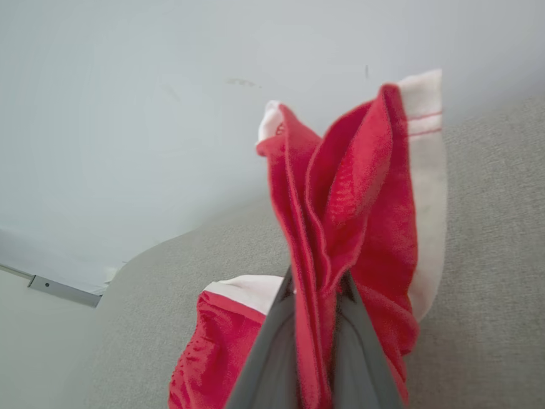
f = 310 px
<question>distance camera the surface at column 506, row 173
A) 74 mm B) 117 mm C) 47 mm D) 185 mm</question>
<answer>D)</answer>
<question>Is the surface at column 487, row 268 more than 80 mm from where the picture was taken?
A) Yes B) No</question>
<answer>A)</answer>
<question>Does the surface at column 487, row 133 or the surface at column 450, row 335 sit farther from the camera?
A) the surface at column 487, row 133 B) the surface at column 450, row 335</question>
<answer>A)</answer>
<question>Could you estimate how far the surface at column 461, row 136 is from the camera?
A) 58 mm B) 117 mm C) 236 mm</question>
<answer>C)</answer>
<question>Need depth of the surface at column 497, row 132 from the camera.
A) 381 mm B) 211 mm</question>
<answer>B)</answer>
<question>How far off is the surface at column 479, row 144 from whoever took this picture?
A) 112 mm B) 217 mm C) 58 mm</question>
<answer>B)</answer>
<question>For the log: distance between the surface at column 487, row 268 and the surface at column 479, row 144?
A) 105 mm B) 483 mm C) 49 mm D) 225 mm</question>
<answer>A)</answer>
